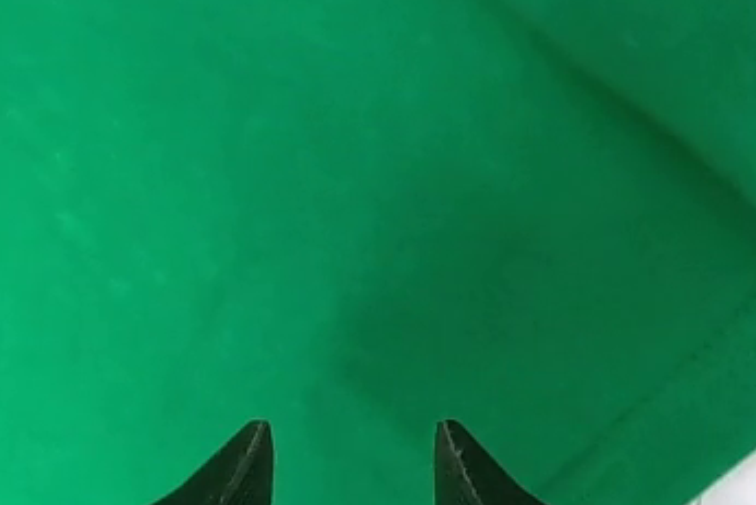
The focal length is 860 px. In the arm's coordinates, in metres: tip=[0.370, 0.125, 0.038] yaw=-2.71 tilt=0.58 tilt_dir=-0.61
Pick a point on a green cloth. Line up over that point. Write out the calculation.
Green cloth: at (108, 127)
Where the gripper would land: (391, 383)
Gap right in the picture: about -0.058 m
Gap up in the picture: about 0.048 m
Picture right, in the arm's axes = (cos(yaw), sin(yaw)) = (cos(-2.71), sin(-2.71)) = (-0.908, -0.418)
Picture up, in the arm's axes = (-sin(yaw), cos(yaw)) = (0.418, -0.908)
Move = gap right * picture right + gap up * picture up = -0.058 * (-0.908, -0.418) + 0.048 * (0.418, -0.908) = (0.073, -0.019) m
Goal = tip + move = (0.370, 0.125) + (0.073, -0.019) = (0.443, 0.106) m
Length of the move = sqrt(0.073^2 + (-0.019)^2) = 0.075 m
Lined up before moving (within 0.02 m)? 0.075 >= 0.02, so no
